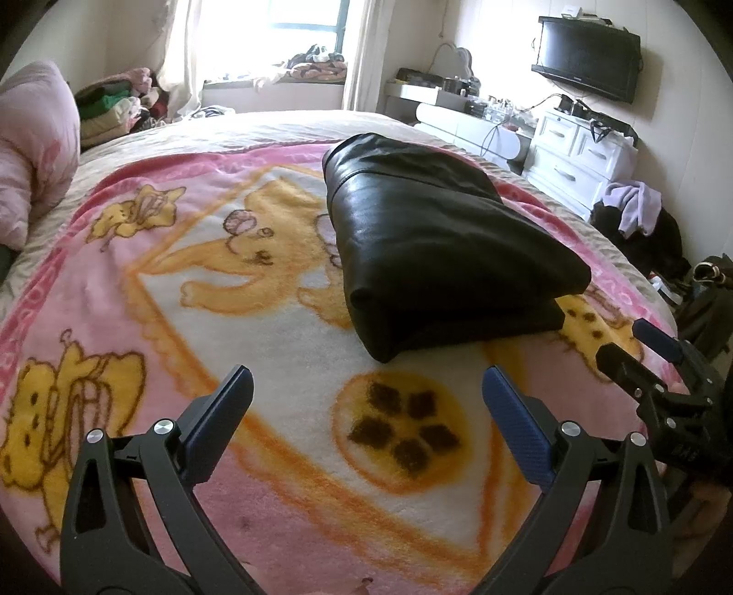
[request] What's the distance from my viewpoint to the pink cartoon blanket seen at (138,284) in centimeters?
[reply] about 22.8 centimeters
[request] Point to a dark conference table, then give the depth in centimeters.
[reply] I'd need a view that shows the dark conference table, and this one doesn't.
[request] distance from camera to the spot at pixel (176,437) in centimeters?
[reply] about 6.0 centimeters
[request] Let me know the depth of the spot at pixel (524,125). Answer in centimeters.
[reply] about 130.7 centimeters
